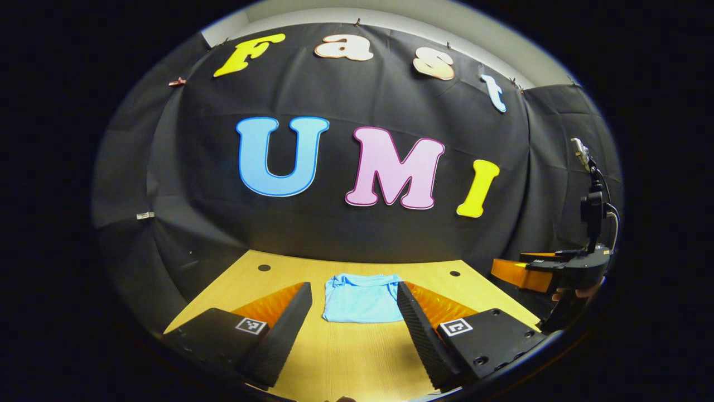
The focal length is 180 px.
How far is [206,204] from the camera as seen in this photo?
0.552 meters

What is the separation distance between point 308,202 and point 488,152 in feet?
2.679

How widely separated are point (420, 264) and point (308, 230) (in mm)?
544

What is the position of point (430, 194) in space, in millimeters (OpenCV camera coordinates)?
(287, -50, 645)

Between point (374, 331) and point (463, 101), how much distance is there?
99.3 centimetres

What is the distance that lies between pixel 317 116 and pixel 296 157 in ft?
0.577

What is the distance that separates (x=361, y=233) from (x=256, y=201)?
0.428m

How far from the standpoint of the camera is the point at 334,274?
0.648m

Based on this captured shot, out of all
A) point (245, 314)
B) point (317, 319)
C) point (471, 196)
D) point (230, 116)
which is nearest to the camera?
point (245, 314)

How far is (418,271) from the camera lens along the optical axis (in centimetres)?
71.1

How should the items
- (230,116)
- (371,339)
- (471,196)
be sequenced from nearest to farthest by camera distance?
(371,339) < (230,116) < (471,196)

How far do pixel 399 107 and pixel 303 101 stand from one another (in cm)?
34.0

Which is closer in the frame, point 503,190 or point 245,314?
point 245,314

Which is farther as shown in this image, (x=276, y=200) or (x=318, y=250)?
(x=318, y=250)

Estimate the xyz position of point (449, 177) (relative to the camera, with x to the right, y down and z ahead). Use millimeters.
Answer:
(373, -128, 636)

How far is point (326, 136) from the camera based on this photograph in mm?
551

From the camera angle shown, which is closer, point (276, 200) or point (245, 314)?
point (245, 314)

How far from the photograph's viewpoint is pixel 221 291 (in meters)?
0.395

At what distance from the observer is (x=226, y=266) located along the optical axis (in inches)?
24.61

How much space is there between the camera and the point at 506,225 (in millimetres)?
713

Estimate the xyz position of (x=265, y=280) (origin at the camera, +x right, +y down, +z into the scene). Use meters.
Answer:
(-0.324, 0.304, 0.532)

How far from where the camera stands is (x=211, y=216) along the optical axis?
57.4 cm

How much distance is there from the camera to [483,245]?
0.747 metres
